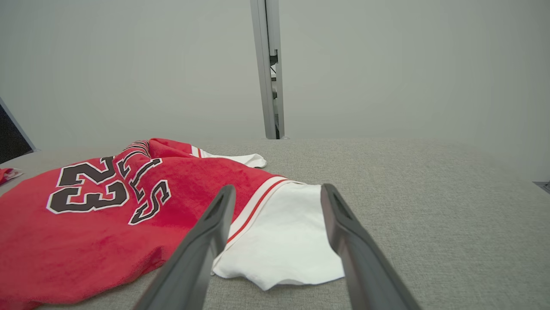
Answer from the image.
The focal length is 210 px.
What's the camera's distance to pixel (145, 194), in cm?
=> 23.5 centimetres.
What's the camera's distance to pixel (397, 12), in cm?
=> 51.1 centimetres.
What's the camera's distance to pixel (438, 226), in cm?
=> 21.4 centimetres.
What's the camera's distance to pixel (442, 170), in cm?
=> 29.8 centimetres.
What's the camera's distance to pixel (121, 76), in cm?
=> 65.7 centimetres.
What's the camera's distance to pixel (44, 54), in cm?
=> 63.3 centimetres.
